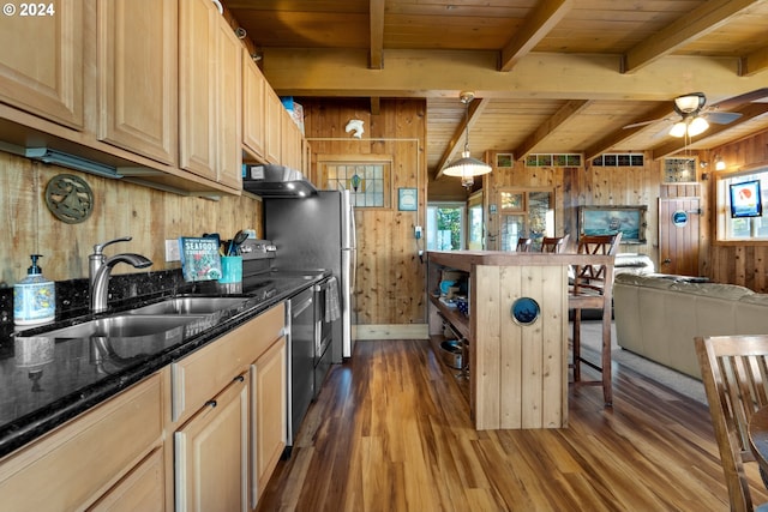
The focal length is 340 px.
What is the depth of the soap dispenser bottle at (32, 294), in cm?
102.2
